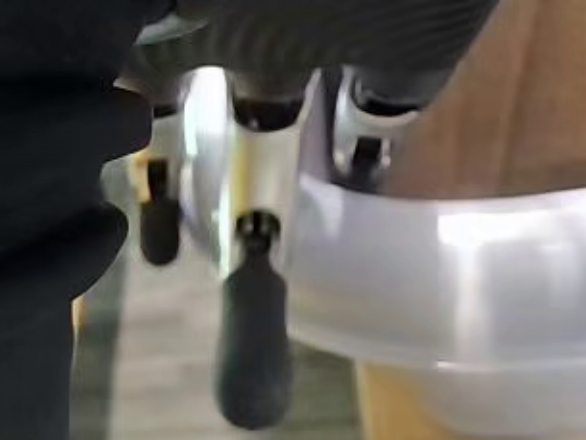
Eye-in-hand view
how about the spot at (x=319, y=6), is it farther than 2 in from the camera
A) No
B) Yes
B
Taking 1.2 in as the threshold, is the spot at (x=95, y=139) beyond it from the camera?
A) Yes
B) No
A
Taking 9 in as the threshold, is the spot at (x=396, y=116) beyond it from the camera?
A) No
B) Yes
A
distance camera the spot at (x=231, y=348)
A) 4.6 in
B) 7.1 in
A
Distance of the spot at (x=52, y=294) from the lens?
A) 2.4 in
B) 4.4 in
A
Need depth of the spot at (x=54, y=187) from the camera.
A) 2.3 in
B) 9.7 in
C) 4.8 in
A
